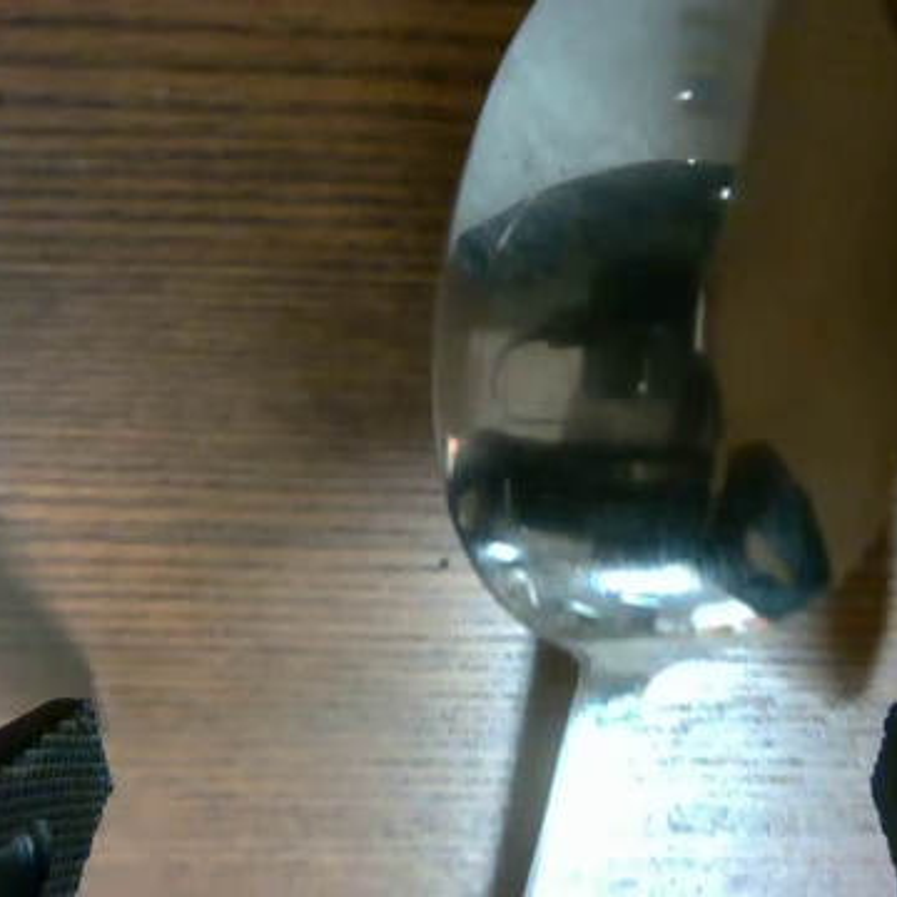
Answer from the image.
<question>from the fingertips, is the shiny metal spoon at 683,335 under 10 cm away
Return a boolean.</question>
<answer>True</answer>
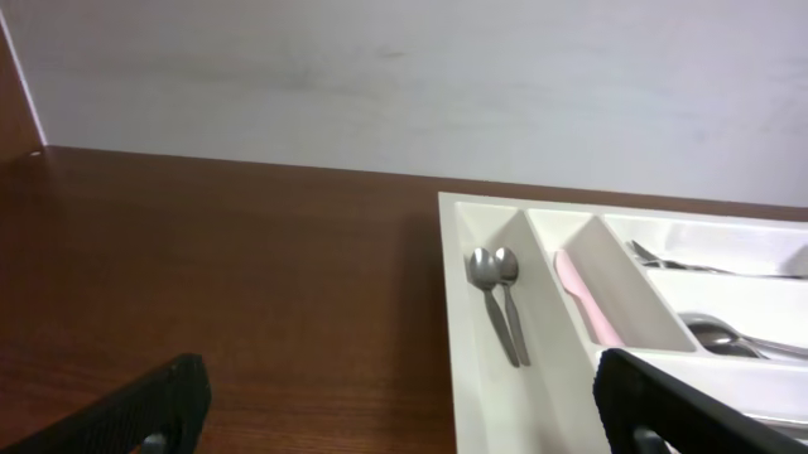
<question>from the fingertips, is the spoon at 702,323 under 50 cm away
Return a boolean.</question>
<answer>True</answer>
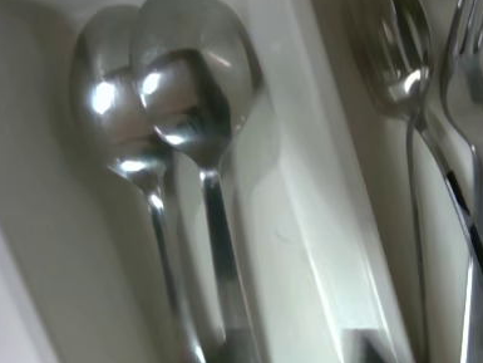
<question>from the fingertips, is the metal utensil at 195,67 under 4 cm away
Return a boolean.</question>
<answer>False</answer>
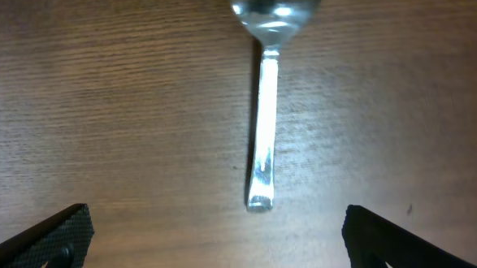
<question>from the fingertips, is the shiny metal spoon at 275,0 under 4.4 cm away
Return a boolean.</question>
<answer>False</answer>
